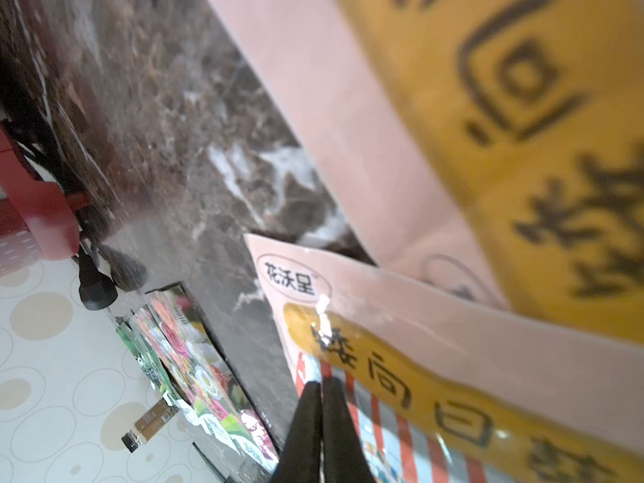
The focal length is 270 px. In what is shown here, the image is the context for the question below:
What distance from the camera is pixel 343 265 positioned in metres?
0.07

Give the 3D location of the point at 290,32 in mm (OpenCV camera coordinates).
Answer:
(-5, -34, 47)

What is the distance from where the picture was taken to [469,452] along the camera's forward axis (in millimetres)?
66

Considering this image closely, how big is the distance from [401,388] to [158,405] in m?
0.83

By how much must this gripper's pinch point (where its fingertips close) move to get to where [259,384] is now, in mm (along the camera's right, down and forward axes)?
(-35, 23, 54)

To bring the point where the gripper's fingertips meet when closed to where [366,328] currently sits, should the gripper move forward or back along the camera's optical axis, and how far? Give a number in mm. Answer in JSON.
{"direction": "back", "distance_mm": 25}

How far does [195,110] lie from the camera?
0.249 feet

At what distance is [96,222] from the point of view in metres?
0.24

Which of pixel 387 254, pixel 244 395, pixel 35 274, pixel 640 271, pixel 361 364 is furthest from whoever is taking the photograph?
pixel 35 274

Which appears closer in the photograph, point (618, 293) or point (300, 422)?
point (618, 293)

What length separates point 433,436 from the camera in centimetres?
7.2

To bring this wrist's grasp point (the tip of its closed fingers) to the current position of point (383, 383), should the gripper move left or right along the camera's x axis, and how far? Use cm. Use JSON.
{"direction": "right", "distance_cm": 1.7}

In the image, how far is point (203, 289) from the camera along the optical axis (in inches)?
5.43

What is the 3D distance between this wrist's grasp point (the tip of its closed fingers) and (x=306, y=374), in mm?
12

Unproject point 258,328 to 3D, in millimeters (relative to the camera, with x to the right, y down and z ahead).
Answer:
(-27, 34, 114)

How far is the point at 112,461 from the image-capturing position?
697 mm

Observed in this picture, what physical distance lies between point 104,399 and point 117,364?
0.08 m

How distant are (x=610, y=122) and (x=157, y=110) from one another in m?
0.11

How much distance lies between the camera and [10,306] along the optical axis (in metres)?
0.62

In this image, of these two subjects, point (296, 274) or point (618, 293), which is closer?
point (618, 293)

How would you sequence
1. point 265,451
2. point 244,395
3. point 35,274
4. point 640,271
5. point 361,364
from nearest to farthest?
point 640,271, point 361,364, point 244,395, point 265,451, point 35,274

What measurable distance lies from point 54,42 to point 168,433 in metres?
0.96

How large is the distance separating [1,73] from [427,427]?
1.160 ft

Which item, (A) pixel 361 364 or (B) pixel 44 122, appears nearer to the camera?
(A) pixel 361 364

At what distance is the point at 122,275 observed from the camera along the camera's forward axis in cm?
27.4

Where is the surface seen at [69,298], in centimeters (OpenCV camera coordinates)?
(-64.3, 13.6, 68.7)

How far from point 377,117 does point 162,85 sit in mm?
72
